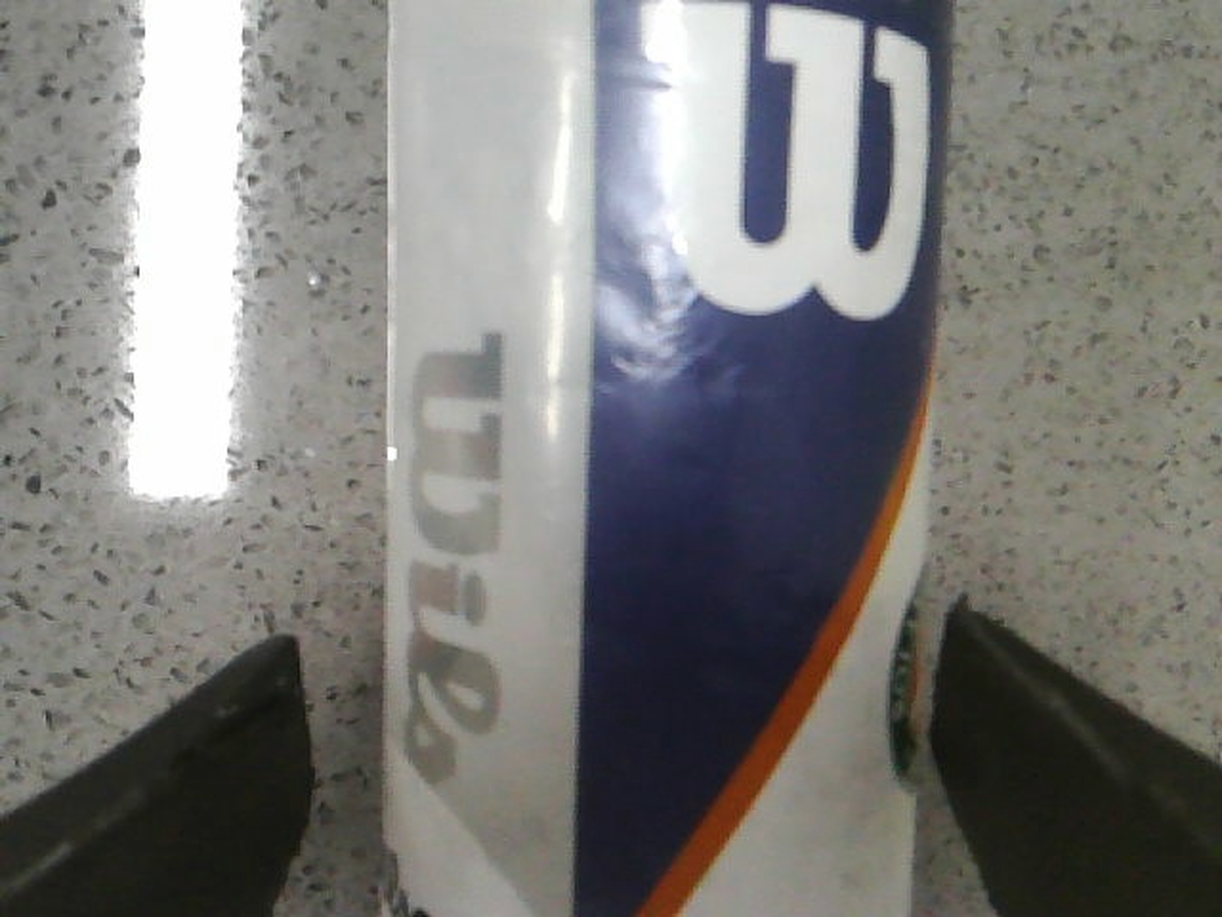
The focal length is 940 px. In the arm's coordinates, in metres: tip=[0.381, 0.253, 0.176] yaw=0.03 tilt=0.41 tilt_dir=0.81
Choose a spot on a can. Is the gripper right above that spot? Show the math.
Can: at (669, 440)
Where the gripper would land: (629, 694)
Offset right in the image ≈ -0.003 m
Offset up in the image ≈ 0.033 m
Image right, in the arm's axes = (cos(yaw), sin(yaw)) = (cos(0.03), sin(0.03)) = (1.000, 0.030)
Image up, in the arm's axes = (-sin(yaw), cos(yaw)) = (-0.030, 1.000)
Move = offset right * image right + offset up * image up = -0.003 * (1.000, 0.030) + 0.033 * (-0.030, 1.000) = (-0.004, 0.033) m
Goal = tip + move = (0.381, 0.253) + (-0.004, 0.033) = (0.377, 0.286) m
Length of the move = sqrt((-0.004)^2 + 0.033^2) = 0.033 m
Lined up (within 0.02 m)? 0.033 >= 0.02, so no
